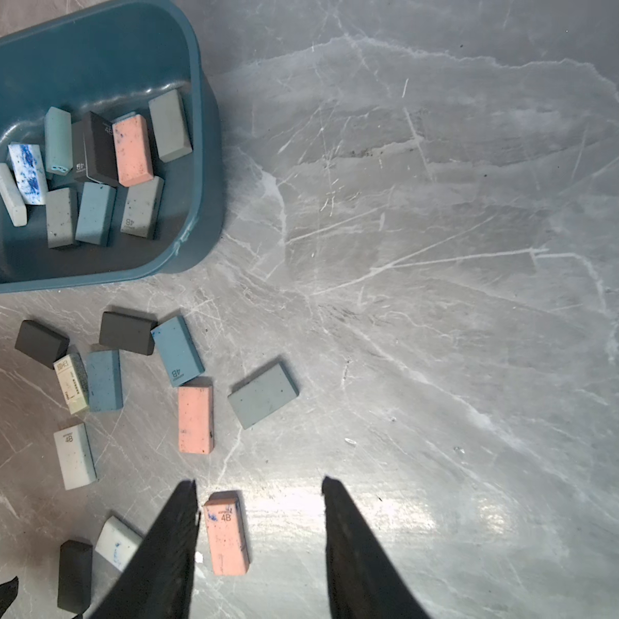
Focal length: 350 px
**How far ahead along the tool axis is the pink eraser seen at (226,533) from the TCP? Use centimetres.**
8.7

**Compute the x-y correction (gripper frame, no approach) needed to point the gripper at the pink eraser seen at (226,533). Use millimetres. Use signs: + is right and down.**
(-25, 154)

